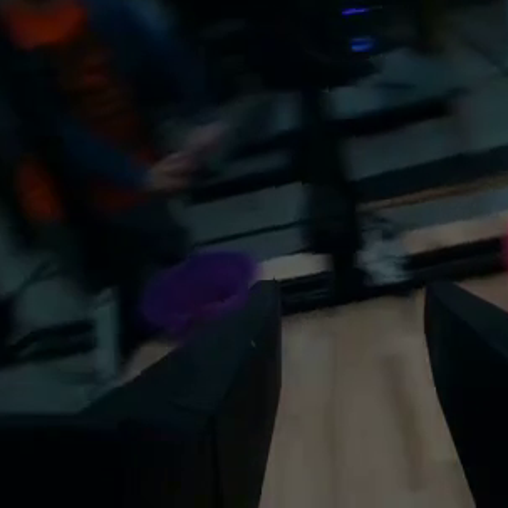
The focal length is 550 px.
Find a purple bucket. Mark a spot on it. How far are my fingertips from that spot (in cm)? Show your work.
Where the fingertips would meet: at (359, 302), depth ≈ 10.9 cm
Purple bucket: at (198, 290), depth ≈ 80.1 cm
Ahead = object depth − fingertip depth = 80.1 − 10.9 = 69.2 cm
Right of the fingertips ≈ -16.8 cm
Down from the fingertips ≈ 10.1 cm
Distance = √(ahead² + right² + down²) = √(69.2² + (-16.8)² + 10.1²) = 71.9 cm
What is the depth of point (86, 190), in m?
0.784
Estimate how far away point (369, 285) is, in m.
0.837
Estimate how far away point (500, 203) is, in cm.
271.4
